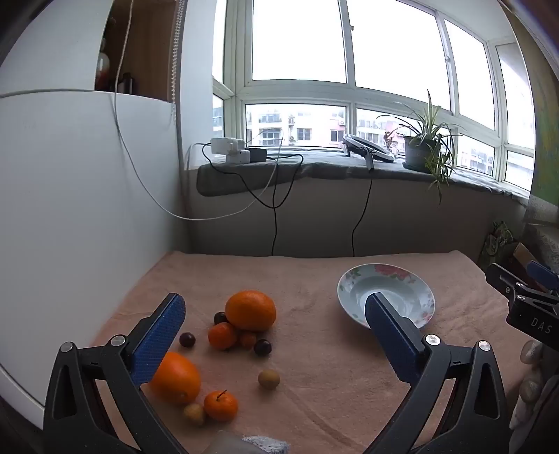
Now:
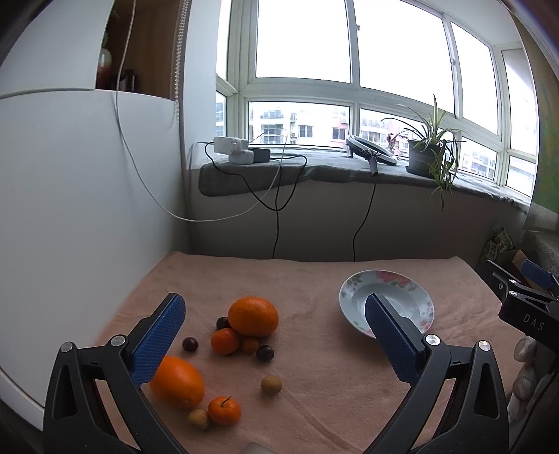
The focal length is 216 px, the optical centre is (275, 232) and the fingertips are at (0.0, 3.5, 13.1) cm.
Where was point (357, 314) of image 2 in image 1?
[356, 307]
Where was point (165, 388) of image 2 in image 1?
[162, 383]
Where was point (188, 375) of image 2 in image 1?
[184, 370]
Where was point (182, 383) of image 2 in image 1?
[178, 378]
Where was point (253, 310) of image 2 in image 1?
[250, 303]
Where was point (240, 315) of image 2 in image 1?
[237, 309]
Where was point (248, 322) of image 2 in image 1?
[245, 315]
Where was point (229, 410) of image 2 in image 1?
[225, 405]
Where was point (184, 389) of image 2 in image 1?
[180, 384]
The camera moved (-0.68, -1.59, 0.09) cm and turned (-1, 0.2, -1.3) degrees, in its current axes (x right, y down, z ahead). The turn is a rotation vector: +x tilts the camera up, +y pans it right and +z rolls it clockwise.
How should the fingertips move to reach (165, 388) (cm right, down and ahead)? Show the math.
Match in image 1: (162, 383)
Lens distortion: too large to triangulate
Depth by eye ≈ 15.6 cm
Right of the camera ≈ -11.3 cm
Down from the camera ≈ 16.1 cm
From the fingertips = (right, down, depth) − fingertips = (-11.3, 16.1, 15.6) − (0.0, 3.5, 13.1) = (-11.3, 12.6, 2.5) cm
Would the fingertips close on that exact spot? no
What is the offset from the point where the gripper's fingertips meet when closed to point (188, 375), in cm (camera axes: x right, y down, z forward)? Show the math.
Match in image 1: (184, 370)
Lens distortion: too large to triangulate
Depth by eye ≈ 18.1 cm
Right of the camera ≈ -9.5 cm
Down from the camera ≈ 15.5 cm
From the fingertips = (right, down, depth) − fingertips = (-9.5, 15.5, 18.1) − (0.0, 3.5, 13.1) = (-9.5, 12.0, 5.0) cm
Would the fingertips close on that exact spot? no
